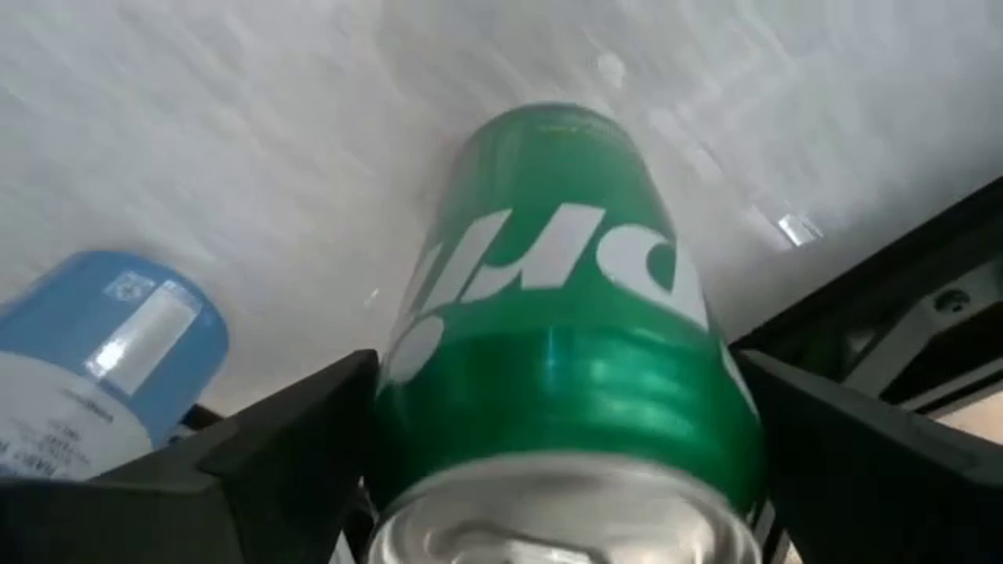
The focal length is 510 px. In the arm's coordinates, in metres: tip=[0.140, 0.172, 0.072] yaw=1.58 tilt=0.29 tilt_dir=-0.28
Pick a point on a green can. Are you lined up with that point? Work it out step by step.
Green can: at (566, 412)
Spot straight below the gripper: (564, 191)
Gap right in the picture: about -0.001 m
Gap up in the picture: about 0.026 m (measured in the arm's xy plane; from this camera angle, the point appears below the landing spot)
Picture right, in the arm's axes = (cos(yaw), sin(yaw)) = (cos(1.58), sin(1.58)) = (-0.009, 1.000)
Picture up, in the arm's axes = (-sin(yaw), cos(yaw)) = (-1.000, -0.009)
Move = gap right * picture right + gap up * picture up = -0.001 * (-0.009, 1.000) + 0.026 * (-1.000, -0.009) = (-0.026, -0.001) m
Target = tip + move = (0.140, 0.172) + (-0.026, -0.001) = (0.114, 0.171) m
Length of the move = sqrt((-0.026)^2 + (-0.001)^2) = 0.026 m
Lined up (within 0.02 m)? 0.026 >= 0.02, so no
